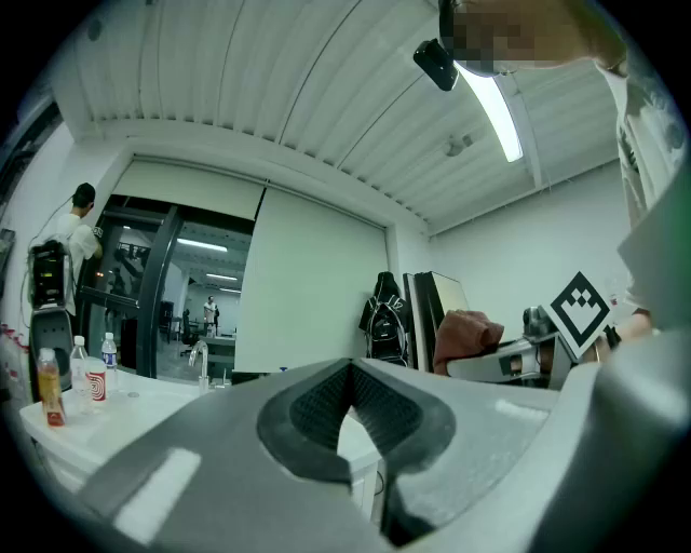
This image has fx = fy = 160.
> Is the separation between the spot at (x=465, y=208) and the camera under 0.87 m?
nope
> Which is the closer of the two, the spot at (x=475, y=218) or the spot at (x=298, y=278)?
The nearer one is the spot at (x=298, y=278).
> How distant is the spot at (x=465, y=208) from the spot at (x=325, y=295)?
Close to 2.52 m.
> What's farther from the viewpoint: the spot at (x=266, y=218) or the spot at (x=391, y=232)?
The spot at (x=391, y=232) sits farther back.
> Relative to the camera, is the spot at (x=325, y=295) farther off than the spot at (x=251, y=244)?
yep
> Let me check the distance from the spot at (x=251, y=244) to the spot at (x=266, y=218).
0.33 m
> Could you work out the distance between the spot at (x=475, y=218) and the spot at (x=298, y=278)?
2.76 m
